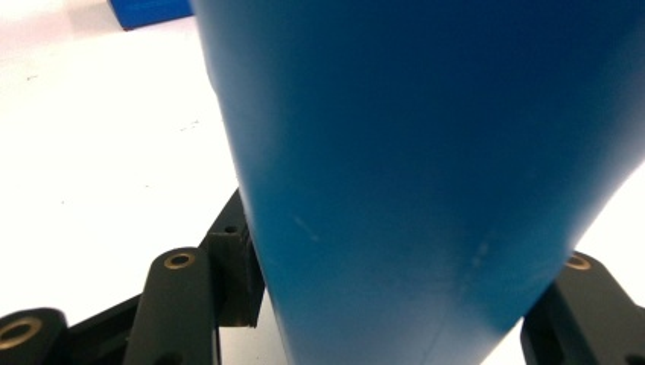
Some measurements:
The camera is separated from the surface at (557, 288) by 2.6 inches.
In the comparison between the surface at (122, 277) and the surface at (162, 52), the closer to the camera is the surface at (122, 277).
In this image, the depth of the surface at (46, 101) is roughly 10.0 inches.
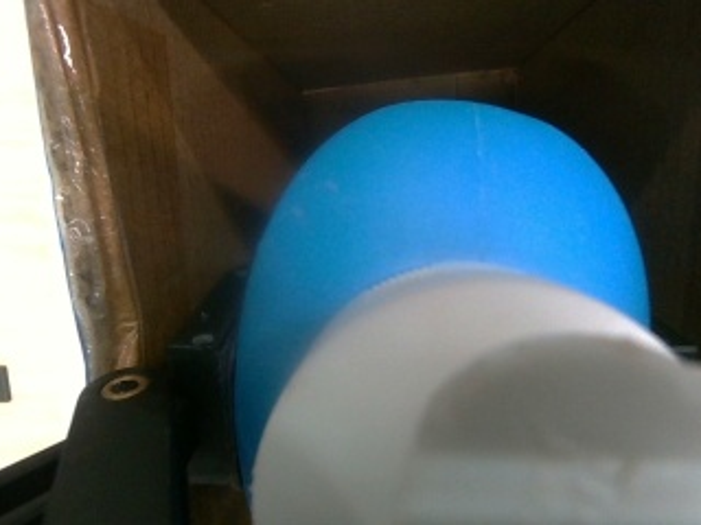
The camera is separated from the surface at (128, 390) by 3.2 inches.
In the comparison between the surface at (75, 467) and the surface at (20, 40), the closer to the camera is the surface at (75, 467).
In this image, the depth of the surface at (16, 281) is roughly 9.8 inches.
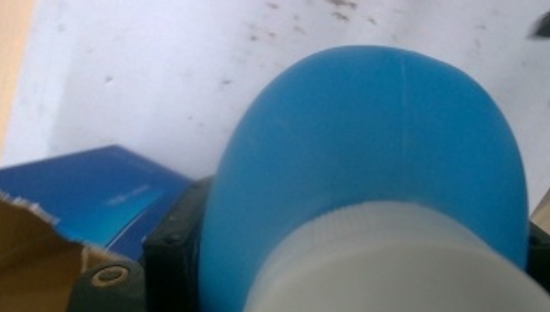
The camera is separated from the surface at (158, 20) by 14.2 inches.
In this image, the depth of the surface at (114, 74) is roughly 14.9 inches.
